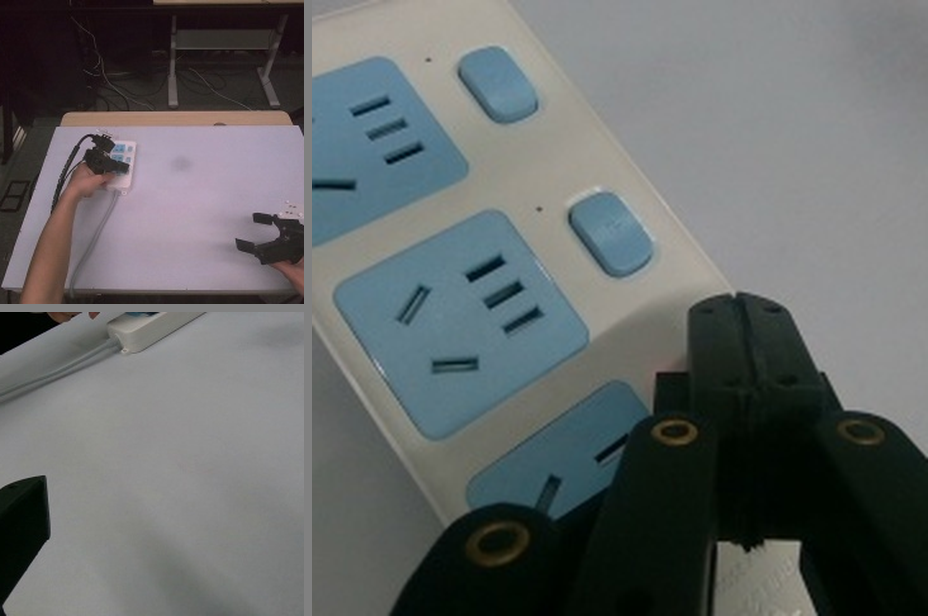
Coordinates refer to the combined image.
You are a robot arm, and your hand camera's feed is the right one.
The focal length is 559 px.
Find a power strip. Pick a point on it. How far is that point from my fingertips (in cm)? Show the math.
Where the fingertips would meet: pixel (729, 345), depth ≈ 11.4 cm
Power strip: pixel (456, 257), depth ≈ 10.5 cm
Forward = object depth − fingertip depth = 10.5 − 11.4 = -0.9 cm
Right of the fingertips ≈ -5.2 cm
Down from the fingertips ≈ -1.7 cm
Straight-line distance = √(forward² + right² + down²) = √((-0.9)² + (-5.2)² + (-1.7)²) = 5.5 cm
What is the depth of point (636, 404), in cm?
10.5
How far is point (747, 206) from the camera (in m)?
0.163
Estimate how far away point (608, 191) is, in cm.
11.9
